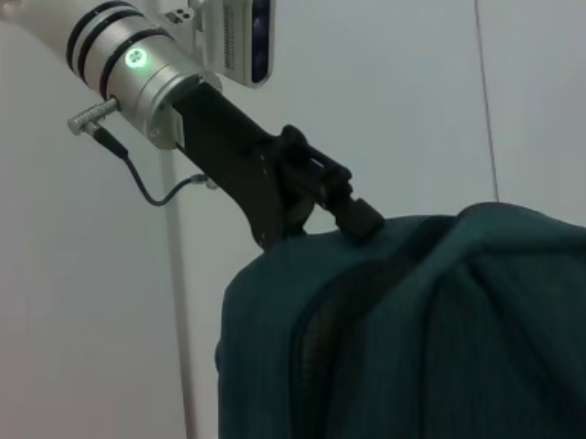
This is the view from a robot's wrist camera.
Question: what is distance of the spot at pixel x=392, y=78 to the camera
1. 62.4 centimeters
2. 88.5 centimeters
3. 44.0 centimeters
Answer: 2.

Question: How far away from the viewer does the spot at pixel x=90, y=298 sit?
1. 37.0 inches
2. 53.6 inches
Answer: 2.

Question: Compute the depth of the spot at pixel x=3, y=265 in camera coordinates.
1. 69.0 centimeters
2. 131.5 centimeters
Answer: 2.

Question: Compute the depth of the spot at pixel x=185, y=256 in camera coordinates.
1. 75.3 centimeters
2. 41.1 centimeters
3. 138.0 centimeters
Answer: 3.

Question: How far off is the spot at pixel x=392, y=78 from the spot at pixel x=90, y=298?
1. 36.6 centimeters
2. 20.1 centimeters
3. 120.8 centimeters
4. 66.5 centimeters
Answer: 4.

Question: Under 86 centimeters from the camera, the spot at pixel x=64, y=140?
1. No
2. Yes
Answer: 1.

